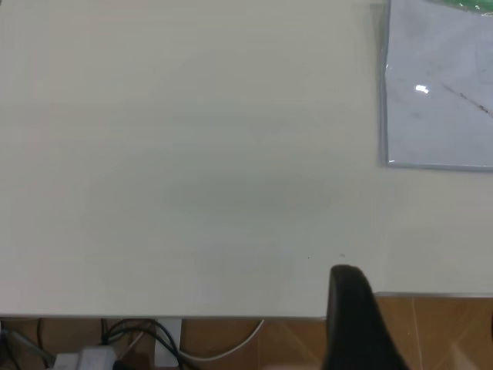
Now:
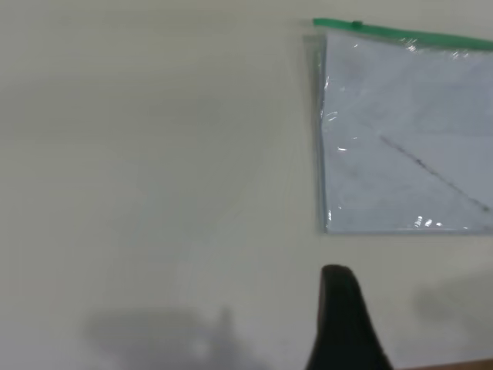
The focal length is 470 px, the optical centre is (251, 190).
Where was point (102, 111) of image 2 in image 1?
[188, 58]
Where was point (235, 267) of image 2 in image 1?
[297, 188]
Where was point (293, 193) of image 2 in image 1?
[354, 130]
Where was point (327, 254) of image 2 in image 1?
[387, 184]
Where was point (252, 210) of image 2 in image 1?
[315, 142]
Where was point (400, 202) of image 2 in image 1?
[462, 142]
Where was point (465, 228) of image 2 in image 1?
out of view
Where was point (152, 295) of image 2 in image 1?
[222, 206]
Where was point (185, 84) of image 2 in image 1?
[259, 39]
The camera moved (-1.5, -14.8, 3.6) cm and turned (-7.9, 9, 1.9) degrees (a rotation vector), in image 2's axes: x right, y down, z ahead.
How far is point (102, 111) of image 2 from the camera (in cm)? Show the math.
Match in image 1: (188, 58)
Lens distortion: small
Corrected for the turn = (188, 58) rotated by (7.9, -9, -1.9) degrees = (99, -18)
Shift in y = -18 - 111 = -129 px
Pixels from centre = -18 - 190 = -208 px
Depth = (focal length * move down - pixels from centre * move ahead) / shift = (470 * (-14.8) - (-208) * 3.6) / (-129) = (-6956 - (-748.8)) / (-129) = -6207.2 / (-129) = 48.1 cm
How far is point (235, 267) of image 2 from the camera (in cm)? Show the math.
Match in image 1: (297, 188)
Lens distortion: small
Corrected for the turn = (297, 188) rotated by (7.9, -9, -1.9) degrees = (222, 122)
Shift in y = 122 - 267 = -145 px
Pixels from centre = 122 - 190 = -68 px
Depth = (focal length * move down - pixels from centre * move ahead) / shift = (470 * (-14.8) - (-68) * 3.6) / (-145) = (-6956 - (-244.8)) / (-145) = -6711.2 / (-145) = 46.3 cm
